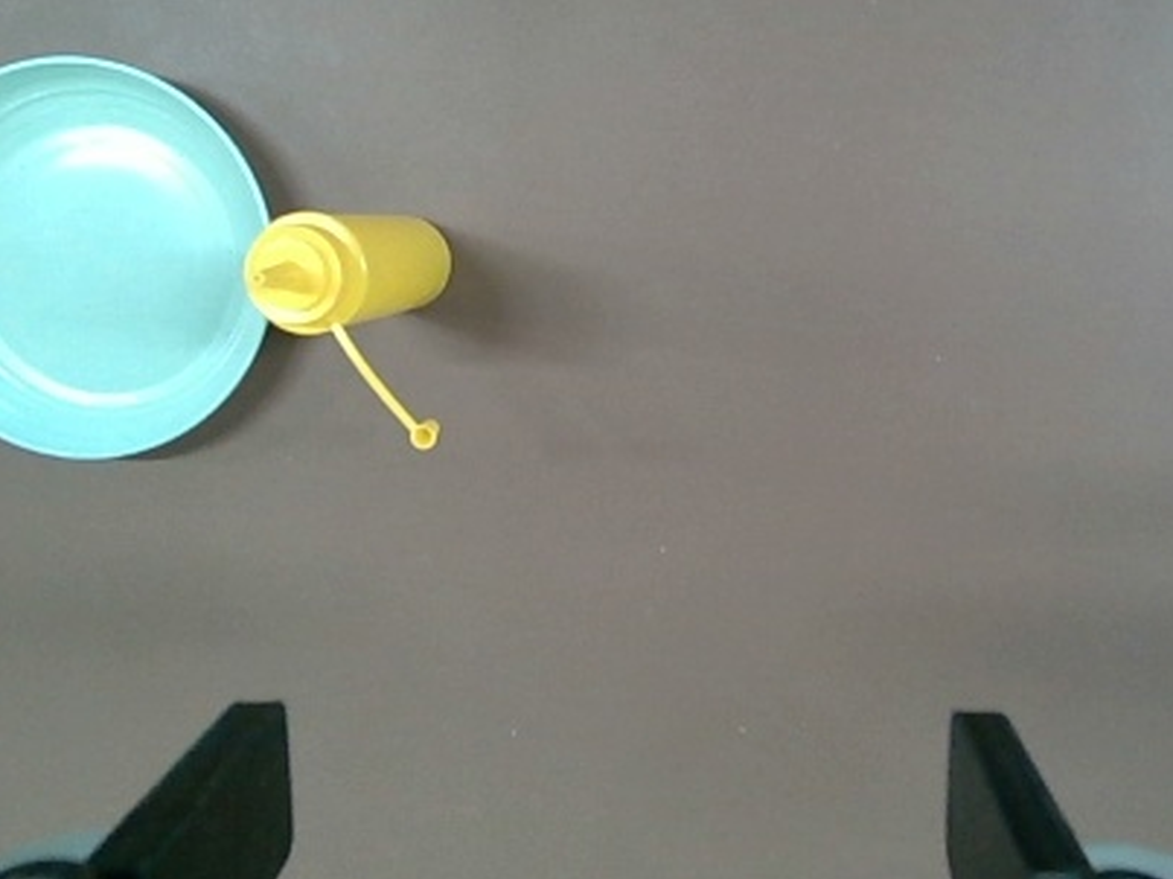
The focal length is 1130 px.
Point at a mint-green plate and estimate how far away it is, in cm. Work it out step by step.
Pixel: (71, 211)
Endpoints: (67, 455), (78, 59)
Size in the image = sqrt((78 - 67)**2 + (455 - 59)**2) = 396 px
Physical size ~ 19.7 cm
Distance = focal length * physical size / size in the image = 1130 * 19.7 / 396 = 56.2 cm
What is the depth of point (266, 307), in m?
0.422
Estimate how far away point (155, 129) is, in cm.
55.8
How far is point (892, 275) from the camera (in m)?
0.566
